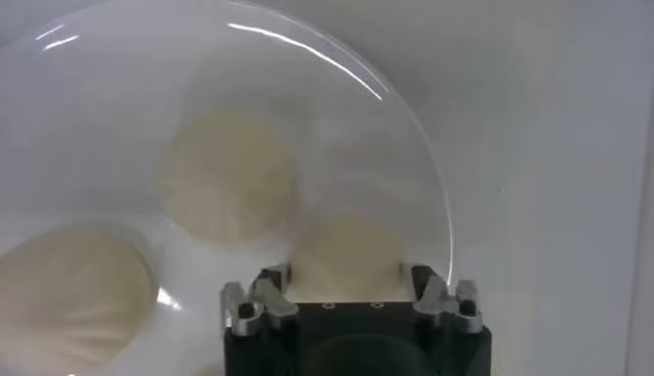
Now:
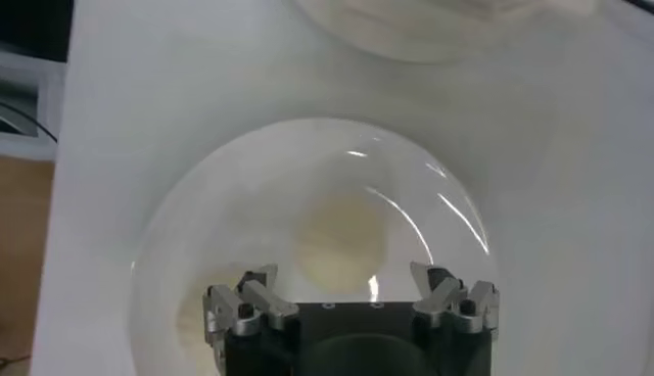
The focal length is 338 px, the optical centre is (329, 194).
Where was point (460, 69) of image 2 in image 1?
out of view
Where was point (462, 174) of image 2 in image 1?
[393, 74]
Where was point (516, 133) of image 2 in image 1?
[461, 17]
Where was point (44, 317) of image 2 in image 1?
out of view
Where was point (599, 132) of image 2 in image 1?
[565, 14]
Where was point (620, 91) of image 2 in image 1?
out of view
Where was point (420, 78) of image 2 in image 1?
out of view
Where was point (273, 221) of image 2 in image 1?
[128, 150]
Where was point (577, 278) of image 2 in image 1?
[548, 202]
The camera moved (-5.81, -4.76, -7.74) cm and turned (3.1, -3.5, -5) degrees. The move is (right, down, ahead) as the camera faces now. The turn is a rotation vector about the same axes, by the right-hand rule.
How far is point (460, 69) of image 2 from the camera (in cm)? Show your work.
In image 1: out of view, so can't triangulate
Depth by eye ≈ 31.1 cm
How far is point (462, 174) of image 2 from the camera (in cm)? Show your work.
In image 1: (393, 74)
Lens distortion: small
Without the rotation = (393, 74) rotated by (-3.1, 3.5, 5) degrees = (423, 100)
Parallax in y = 100 - 174 = -74 px
Pixels from centre = 100 - 194 = -94 px
Depth = (focal length × move down - pixels from centre × move ahead) / parallax = (338 × (-4.76) - (-94) × (-7.74)) / (-74) = (-1608.88 - 727.56) / (-74) = -2336.44 / (-74) = 31.6 cm
